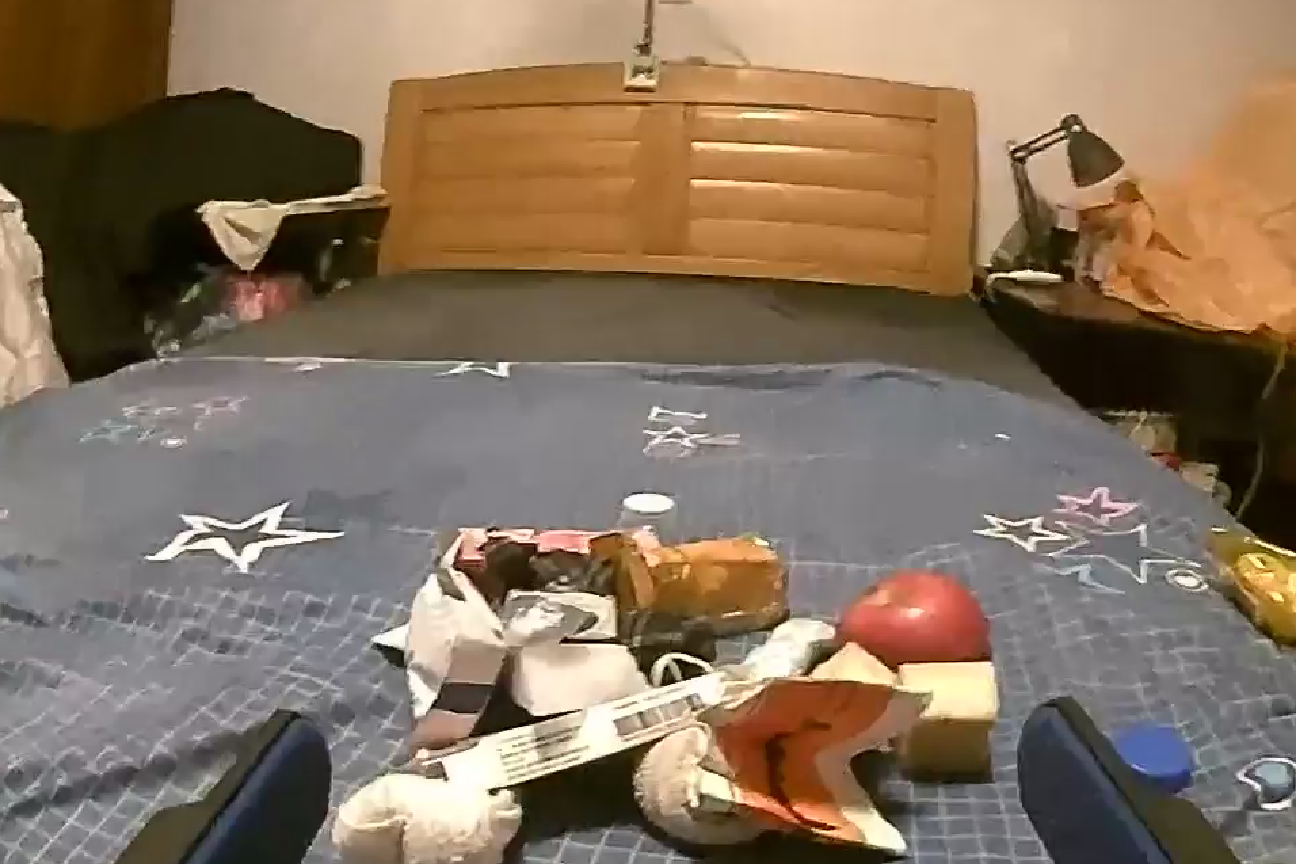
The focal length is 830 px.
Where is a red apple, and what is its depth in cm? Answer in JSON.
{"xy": [914, 617], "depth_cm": 36.4}
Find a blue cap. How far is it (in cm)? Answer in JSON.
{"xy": [1155, 752], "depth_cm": 31.5}
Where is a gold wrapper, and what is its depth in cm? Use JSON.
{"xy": [1276, 586], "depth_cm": 42.7}
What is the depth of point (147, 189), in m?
1.52
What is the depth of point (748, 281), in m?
1.93
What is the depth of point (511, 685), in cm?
31.9
